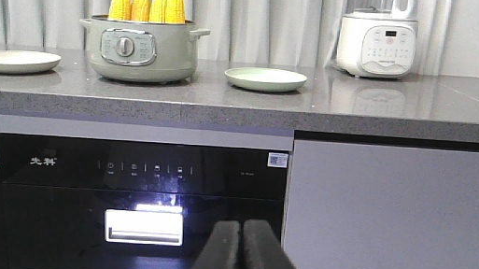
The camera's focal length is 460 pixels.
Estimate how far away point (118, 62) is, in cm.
98.1
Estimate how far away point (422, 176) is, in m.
0.94
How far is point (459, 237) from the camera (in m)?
0.98
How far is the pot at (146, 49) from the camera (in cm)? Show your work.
True span ≈ 24.5 cm
Opposite edges: (86, 46), (196, 53)
Span in pixels = √((196 - 86)² + (53 - 46)²) = 110 px
Depth = focal length × true span / span in pixels = 460 × 24.5 / 110 = 102.5 cm
